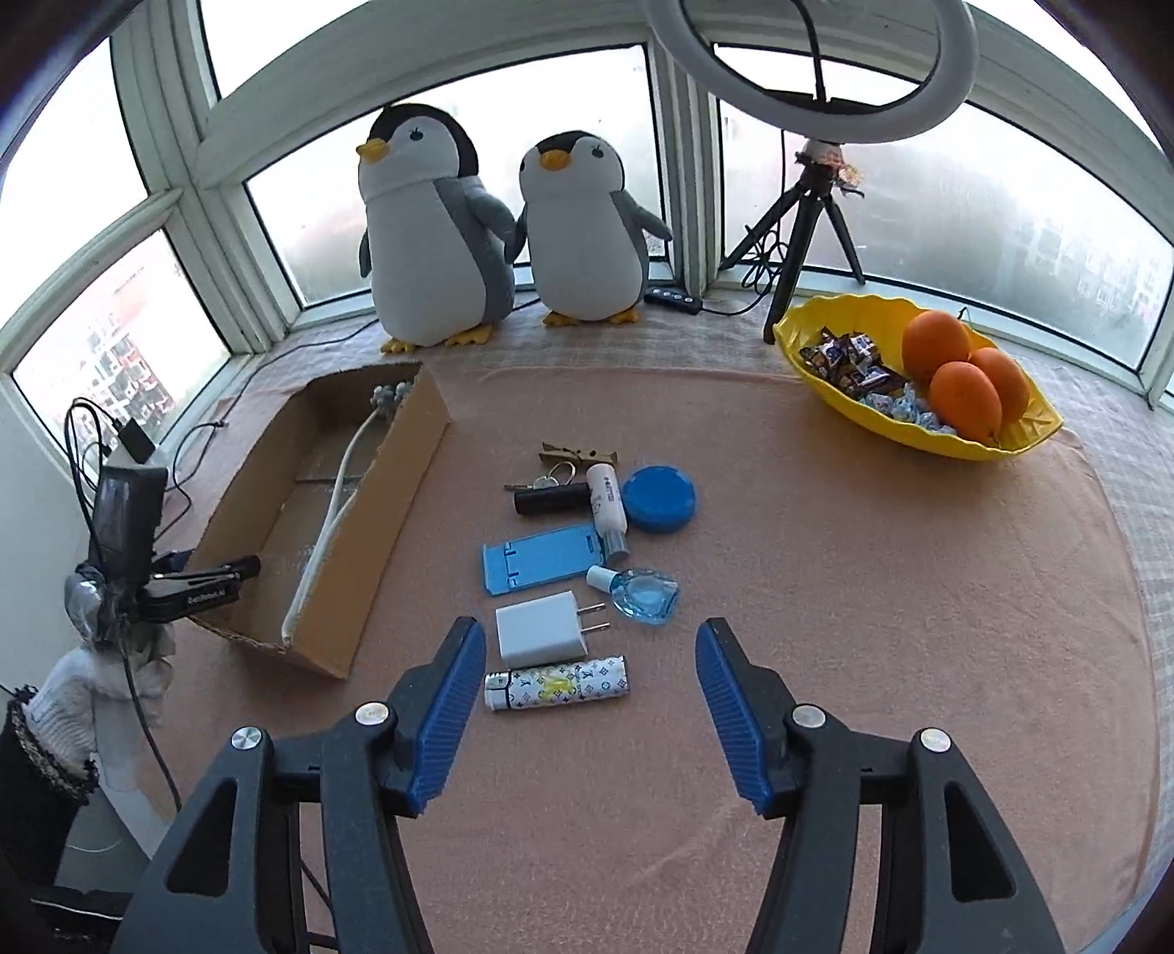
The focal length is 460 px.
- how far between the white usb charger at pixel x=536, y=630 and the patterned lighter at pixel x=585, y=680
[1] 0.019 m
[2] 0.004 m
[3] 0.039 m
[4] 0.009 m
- 3
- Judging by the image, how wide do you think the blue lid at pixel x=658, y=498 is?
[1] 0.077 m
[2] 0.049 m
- 2
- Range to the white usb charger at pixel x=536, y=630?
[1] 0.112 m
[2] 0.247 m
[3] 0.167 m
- 2
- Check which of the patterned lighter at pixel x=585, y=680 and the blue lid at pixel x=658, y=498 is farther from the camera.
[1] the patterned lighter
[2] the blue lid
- 2
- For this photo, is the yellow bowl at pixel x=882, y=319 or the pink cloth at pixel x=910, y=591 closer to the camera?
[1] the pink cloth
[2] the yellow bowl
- 1
